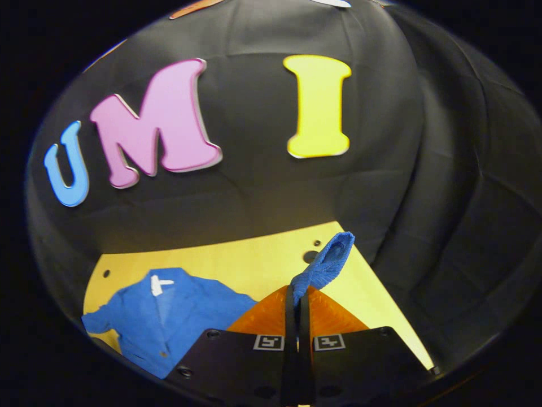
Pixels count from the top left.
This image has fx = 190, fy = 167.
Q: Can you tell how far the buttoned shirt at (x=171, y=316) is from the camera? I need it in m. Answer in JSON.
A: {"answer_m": 0.336}
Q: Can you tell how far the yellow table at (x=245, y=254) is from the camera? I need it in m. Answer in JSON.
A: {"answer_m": 0.553}
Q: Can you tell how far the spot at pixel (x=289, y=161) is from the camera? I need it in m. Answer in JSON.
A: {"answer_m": 0.436}
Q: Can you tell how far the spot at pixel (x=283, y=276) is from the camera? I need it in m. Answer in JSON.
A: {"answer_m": 0.457}
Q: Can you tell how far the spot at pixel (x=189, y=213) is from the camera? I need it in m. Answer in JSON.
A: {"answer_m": 0.506}
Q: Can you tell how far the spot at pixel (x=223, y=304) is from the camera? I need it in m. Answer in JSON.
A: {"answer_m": 0.372}
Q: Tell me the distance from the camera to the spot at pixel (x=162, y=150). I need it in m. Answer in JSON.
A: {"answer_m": 0.353}
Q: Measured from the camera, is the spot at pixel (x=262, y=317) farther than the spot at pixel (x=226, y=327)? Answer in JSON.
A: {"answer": false}
